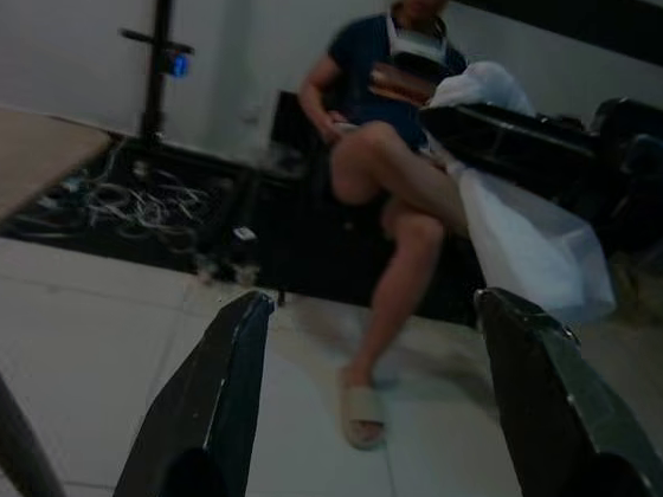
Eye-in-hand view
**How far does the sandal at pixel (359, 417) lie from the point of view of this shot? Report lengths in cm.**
110.5 centimetres

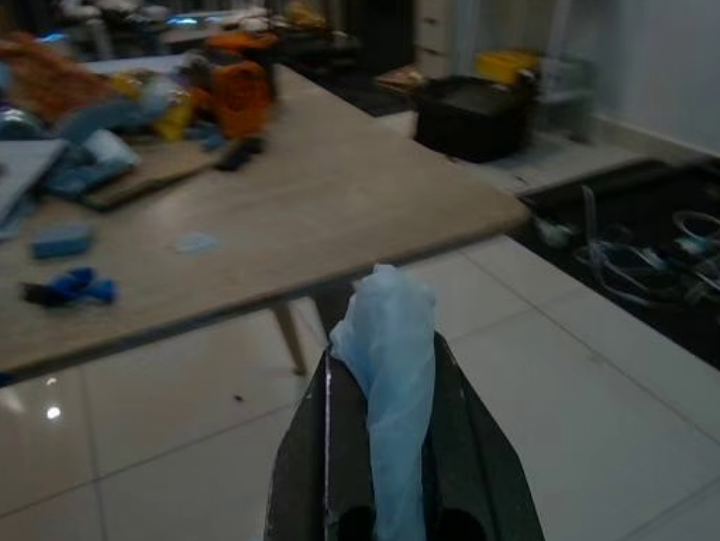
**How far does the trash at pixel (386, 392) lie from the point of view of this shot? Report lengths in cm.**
7.9 centimetres

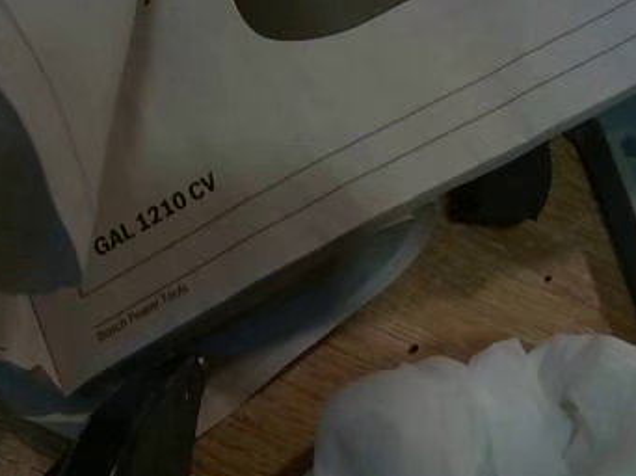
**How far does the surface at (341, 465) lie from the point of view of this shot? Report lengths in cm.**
8.8 centimetres

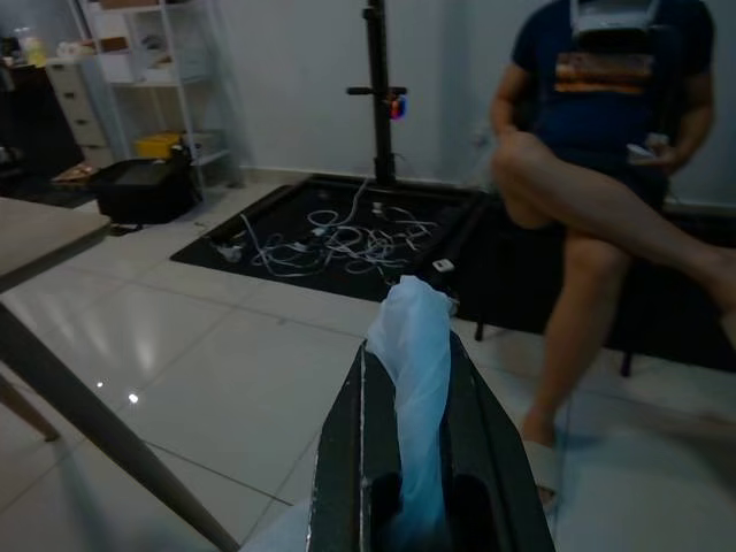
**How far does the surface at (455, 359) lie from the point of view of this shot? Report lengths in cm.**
8.3 centimetres

